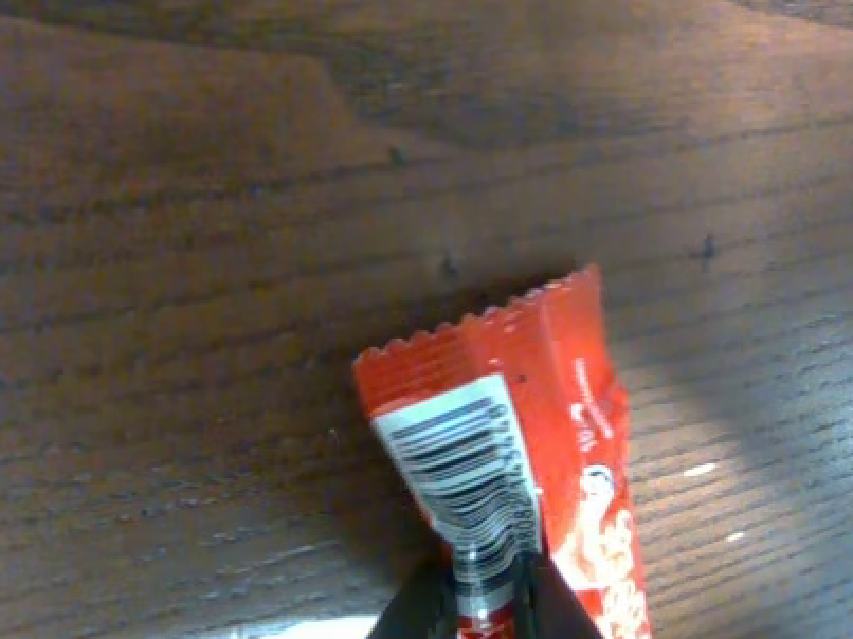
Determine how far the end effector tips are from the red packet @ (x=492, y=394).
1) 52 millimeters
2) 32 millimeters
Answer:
2
